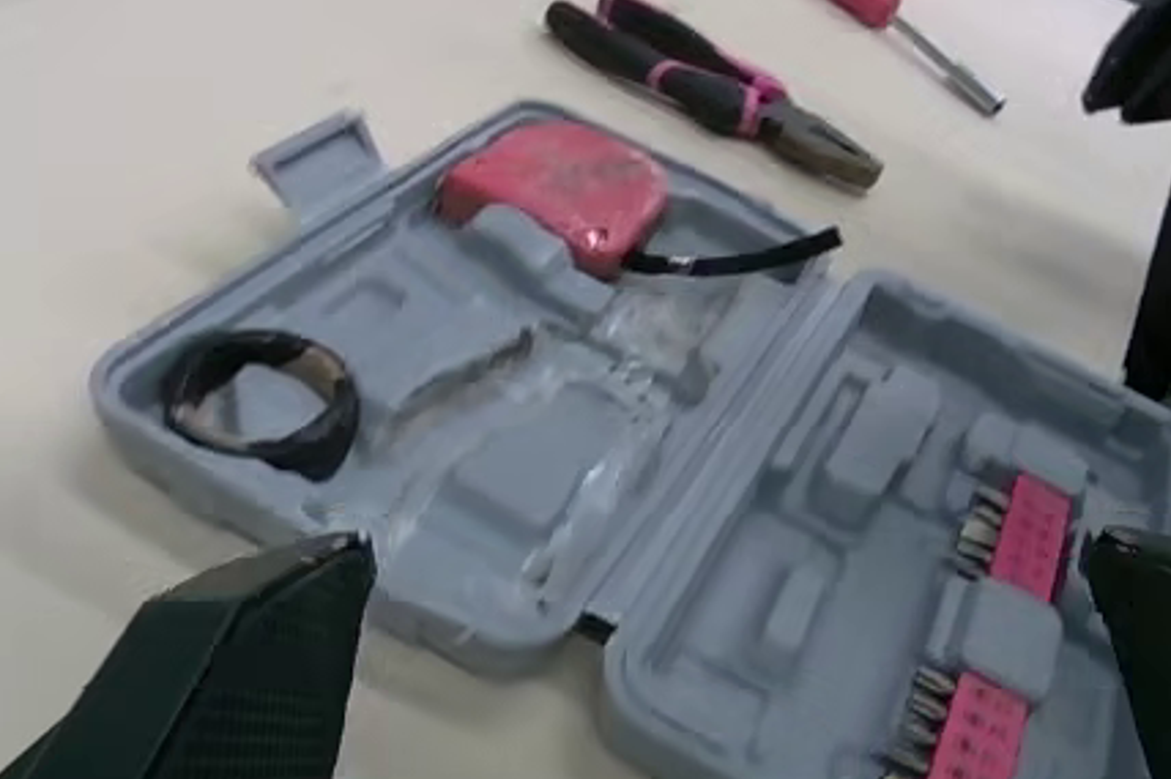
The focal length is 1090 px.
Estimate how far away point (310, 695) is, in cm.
8.8
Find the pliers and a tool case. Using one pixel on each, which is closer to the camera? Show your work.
Pliers: at (630, 39), depth ≈ 45.1 cm
Tool case: at (726, 476), depth ≈ 27.0 cm
Depths: 27.0 < 45.1
Closer: tool case
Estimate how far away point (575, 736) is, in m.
0.22
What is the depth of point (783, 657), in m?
0.24
